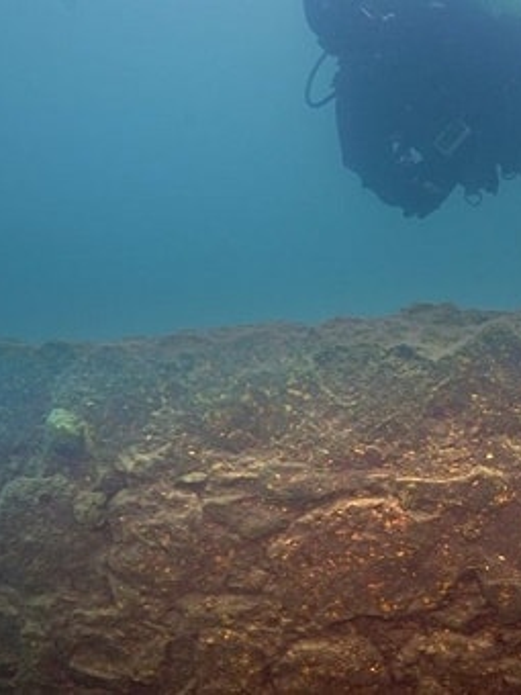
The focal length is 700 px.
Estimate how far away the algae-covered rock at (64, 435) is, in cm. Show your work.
Edges: (66, 408), (66, 456)
Actual size ≈ 22.1 cm
Size in pixels = 456 - 408 = 48 px
Distance = focal length · actual size / size in pixels = 700 · 22.1 / 48 = 322.3 cm
